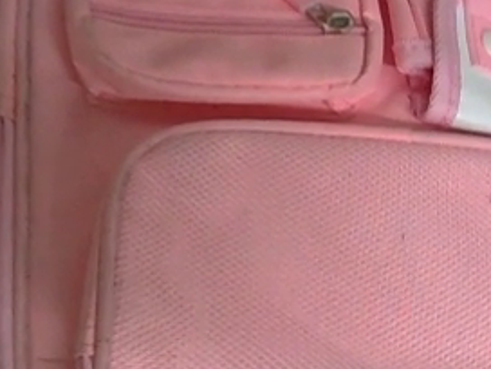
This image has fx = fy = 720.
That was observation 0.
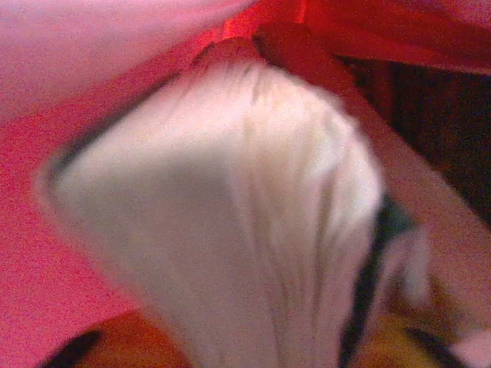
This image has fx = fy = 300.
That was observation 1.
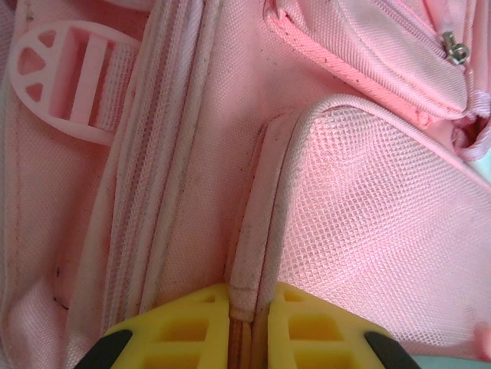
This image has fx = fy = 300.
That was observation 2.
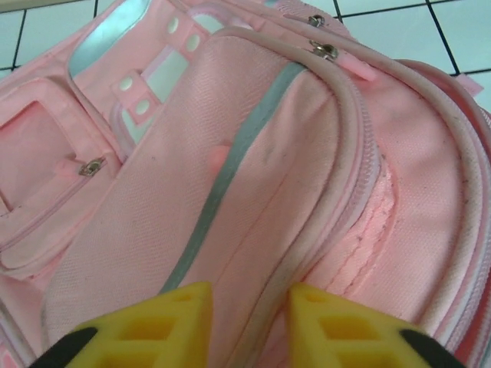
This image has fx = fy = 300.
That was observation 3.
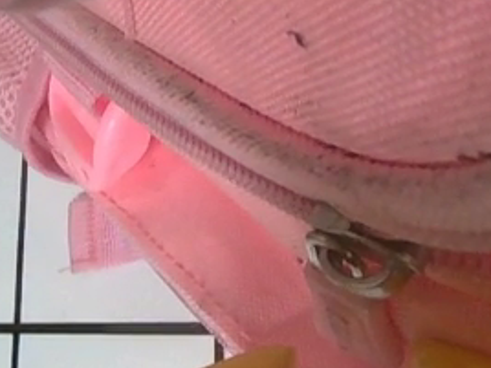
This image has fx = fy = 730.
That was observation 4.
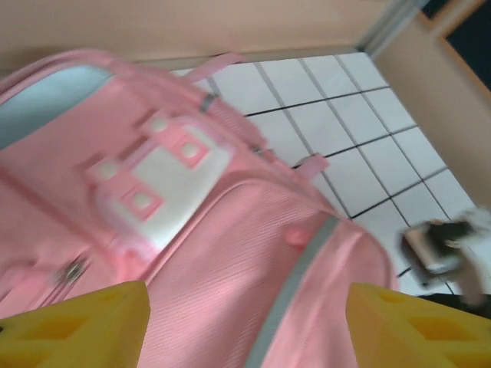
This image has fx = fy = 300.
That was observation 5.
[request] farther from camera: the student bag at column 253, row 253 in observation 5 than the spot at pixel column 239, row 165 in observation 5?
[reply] no
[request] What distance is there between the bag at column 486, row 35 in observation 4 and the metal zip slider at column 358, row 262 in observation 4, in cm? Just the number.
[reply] 3.3
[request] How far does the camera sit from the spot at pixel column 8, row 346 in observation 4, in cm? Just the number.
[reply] 29.2
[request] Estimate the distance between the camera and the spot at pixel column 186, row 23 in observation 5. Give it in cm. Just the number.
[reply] 41.1
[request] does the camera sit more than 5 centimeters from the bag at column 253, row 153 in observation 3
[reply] yes
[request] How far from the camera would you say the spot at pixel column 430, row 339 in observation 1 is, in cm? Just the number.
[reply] 5.9
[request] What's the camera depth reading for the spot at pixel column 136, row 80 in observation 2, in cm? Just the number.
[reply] 8.8
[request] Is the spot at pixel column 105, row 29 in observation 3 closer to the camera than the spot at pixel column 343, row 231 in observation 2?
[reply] no
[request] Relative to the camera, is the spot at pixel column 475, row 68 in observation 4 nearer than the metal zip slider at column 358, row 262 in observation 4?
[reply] yes
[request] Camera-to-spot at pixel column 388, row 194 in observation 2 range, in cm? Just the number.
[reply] 10.6
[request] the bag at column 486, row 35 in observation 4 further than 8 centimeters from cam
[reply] no
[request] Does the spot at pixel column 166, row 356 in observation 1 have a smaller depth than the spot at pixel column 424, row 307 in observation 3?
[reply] yes
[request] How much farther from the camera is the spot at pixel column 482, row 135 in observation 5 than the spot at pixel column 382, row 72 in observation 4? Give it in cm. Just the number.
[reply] 50.0
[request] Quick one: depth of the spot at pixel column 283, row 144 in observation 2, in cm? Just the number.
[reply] 8.8
